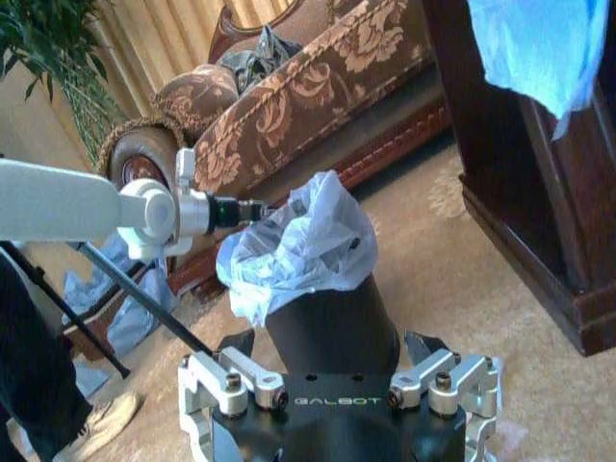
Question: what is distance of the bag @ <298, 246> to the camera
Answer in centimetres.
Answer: ~47.4 centimetres

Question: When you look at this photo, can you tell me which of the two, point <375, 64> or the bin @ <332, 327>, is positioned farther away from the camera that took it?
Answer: point <375, 64>

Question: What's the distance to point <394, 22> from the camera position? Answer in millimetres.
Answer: ~939 millimetres

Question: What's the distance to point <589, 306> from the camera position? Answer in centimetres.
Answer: ~40.8 centimetres

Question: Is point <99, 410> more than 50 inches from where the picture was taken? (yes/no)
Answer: no

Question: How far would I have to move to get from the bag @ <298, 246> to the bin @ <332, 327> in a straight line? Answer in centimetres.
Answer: ~12.7 centimetres

